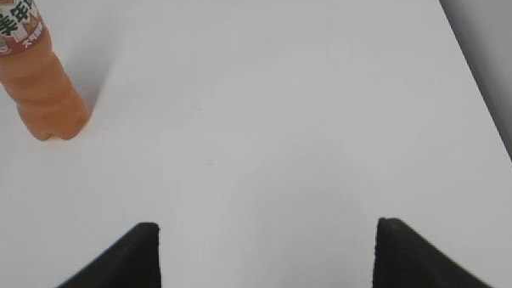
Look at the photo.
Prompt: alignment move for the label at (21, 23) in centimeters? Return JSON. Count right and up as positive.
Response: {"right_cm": -20.3, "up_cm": 3.5}

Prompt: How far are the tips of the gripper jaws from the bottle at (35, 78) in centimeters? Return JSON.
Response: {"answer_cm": 36.5}

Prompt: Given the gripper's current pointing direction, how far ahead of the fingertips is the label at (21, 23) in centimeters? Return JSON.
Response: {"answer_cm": 27.7}

